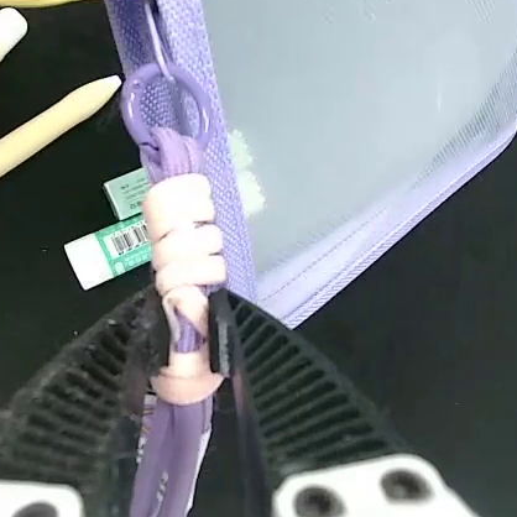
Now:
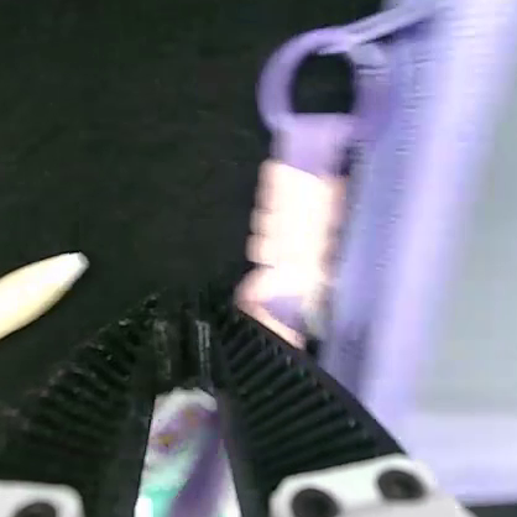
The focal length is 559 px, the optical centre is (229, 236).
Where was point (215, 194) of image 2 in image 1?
hidden
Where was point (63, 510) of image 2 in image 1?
on the gripper
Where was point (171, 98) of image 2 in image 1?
out of view
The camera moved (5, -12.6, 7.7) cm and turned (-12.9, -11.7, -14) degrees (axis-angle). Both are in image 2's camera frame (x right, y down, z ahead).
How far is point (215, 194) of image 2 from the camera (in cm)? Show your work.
Match in image 1: hidden, so can't triangulate
Depth ≈ 12.8 cm
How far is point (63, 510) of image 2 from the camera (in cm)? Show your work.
Match in image 1: it moves with the camera, so can't triangulate
Depth ≈ 7.2 cm
